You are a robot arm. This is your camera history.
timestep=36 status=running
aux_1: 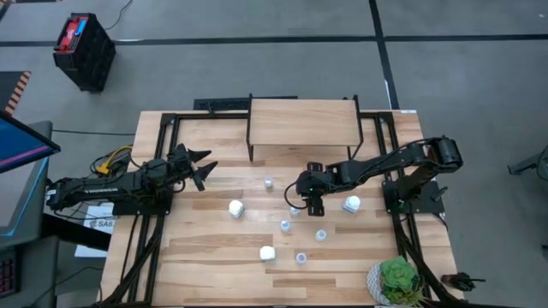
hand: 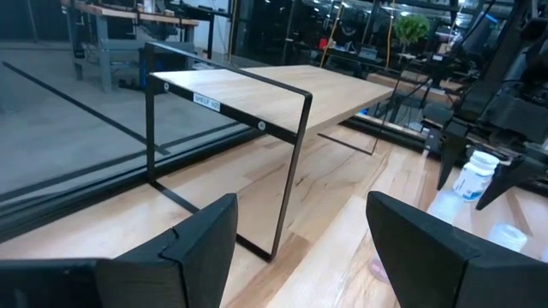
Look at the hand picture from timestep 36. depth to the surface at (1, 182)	1.5m.
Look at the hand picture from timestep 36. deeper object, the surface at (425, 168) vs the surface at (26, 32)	The surface at (26, 32).
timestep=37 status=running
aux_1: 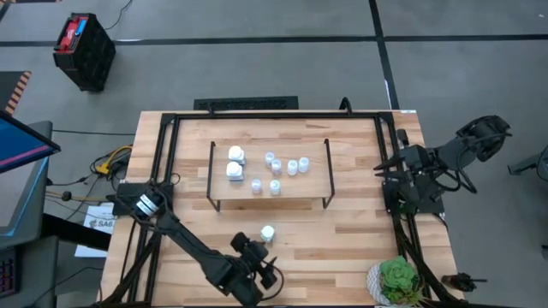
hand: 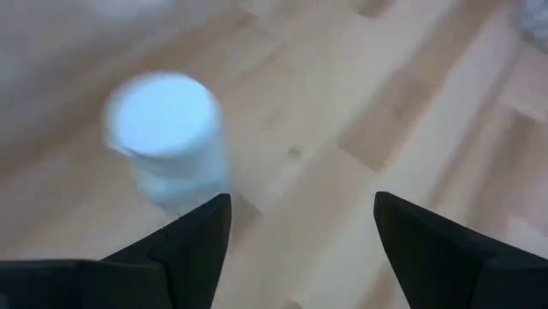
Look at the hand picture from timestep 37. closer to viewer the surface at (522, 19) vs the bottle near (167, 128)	The bottle near (167, 128).
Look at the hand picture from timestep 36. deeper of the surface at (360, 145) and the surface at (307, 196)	The surface at (360, 145).
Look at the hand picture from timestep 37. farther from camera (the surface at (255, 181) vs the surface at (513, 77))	The surface at (513, 77).
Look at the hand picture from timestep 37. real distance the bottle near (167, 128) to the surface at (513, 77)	0.3m.
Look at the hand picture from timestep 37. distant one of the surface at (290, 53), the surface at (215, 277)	The surface at (290, 53).
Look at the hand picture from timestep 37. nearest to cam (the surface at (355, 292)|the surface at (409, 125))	The surface at (355, 292).
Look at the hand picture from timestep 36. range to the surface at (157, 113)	2.8m.
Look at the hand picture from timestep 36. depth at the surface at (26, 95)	2.6m.
